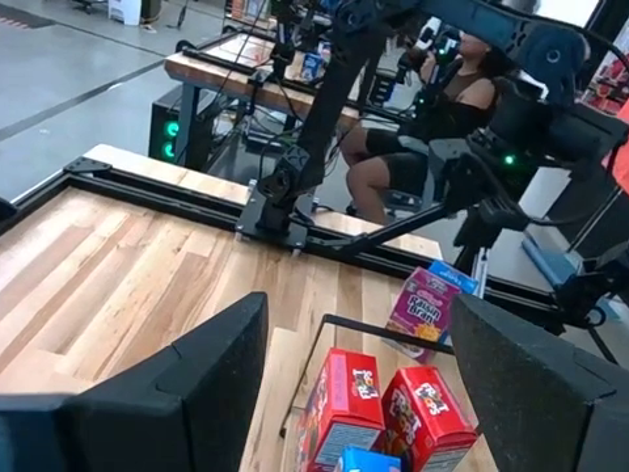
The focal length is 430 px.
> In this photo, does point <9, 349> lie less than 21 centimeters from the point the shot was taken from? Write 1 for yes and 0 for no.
0
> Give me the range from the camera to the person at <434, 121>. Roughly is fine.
191 centimeters
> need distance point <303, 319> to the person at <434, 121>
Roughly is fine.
153 centimeters
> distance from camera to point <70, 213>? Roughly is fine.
70 centimeters
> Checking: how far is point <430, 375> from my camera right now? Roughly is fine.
37 centimeters
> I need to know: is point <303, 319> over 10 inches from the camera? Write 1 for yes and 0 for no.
1
